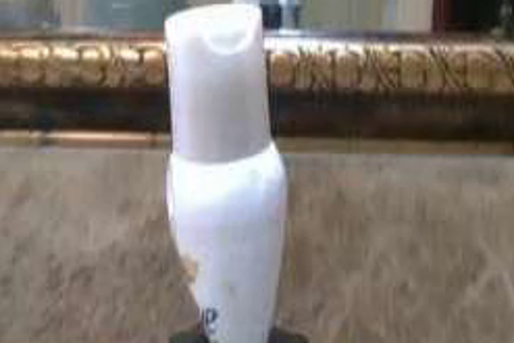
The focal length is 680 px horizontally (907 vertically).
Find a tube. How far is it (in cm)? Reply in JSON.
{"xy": [223, 188], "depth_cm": 19.3}
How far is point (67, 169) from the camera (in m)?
0.448
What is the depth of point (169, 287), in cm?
44.5
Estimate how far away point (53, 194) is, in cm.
45.0
